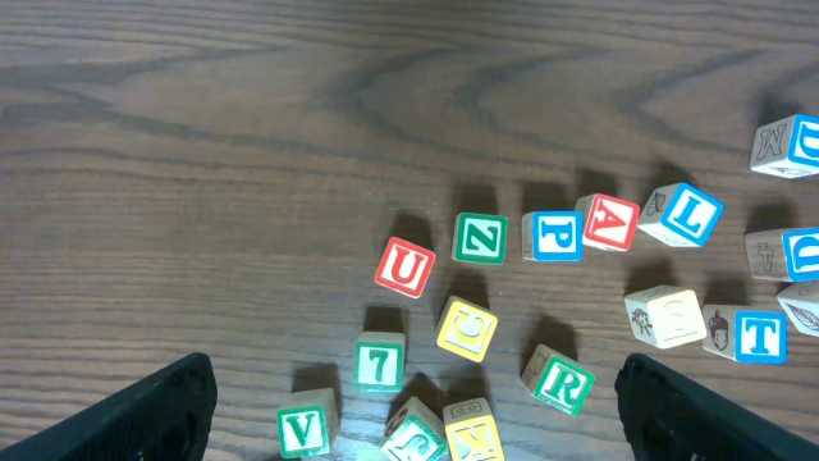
Teleop here, how wide is the yellow-faced wooden cube near (467, 324) so I can set the jaws?
0.033 m
